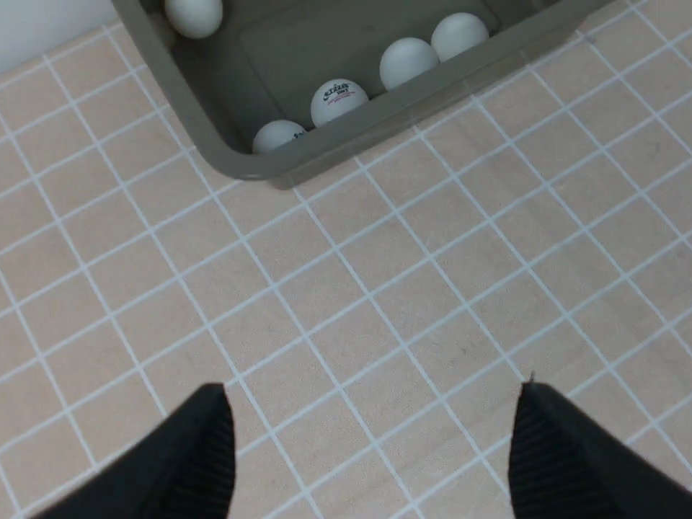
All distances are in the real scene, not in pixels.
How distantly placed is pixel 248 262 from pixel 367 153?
4.32 inches

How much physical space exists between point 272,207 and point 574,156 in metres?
0.205

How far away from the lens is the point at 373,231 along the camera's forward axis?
423mm

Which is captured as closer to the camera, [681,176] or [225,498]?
[225,498]

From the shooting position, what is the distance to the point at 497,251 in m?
0.415

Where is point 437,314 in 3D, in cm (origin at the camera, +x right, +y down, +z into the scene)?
(5.7, 3.4, 40.2)

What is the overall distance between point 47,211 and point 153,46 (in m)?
0.143

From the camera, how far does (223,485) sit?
10.7cm

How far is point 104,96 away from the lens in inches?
18.36

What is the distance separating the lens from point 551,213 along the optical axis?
0.423m

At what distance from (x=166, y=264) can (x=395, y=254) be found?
14.7 cm

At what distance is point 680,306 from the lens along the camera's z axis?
39.8 centimetres

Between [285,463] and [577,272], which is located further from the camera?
[577,272]

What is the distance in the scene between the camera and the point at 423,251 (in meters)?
0.417

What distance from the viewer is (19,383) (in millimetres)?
397

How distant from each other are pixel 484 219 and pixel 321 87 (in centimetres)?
13.7

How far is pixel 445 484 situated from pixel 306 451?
8.1cm

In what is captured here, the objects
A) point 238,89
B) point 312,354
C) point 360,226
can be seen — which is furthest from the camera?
point 238,89

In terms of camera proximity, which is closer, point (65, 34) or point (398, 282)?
point (398, 282)

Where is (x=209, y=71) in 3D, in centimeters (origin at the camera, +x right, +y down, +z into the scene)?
(-9.7, -13.4, 46.7)

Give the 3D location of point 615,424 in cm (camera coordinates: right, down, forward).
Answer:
(15.7, 9.6, 37.5)

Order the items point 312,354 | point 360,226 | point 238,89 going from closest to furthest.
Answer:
point 312,354
point 360,226
point 238,89

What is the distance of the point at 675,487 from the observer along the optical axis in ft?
0.262
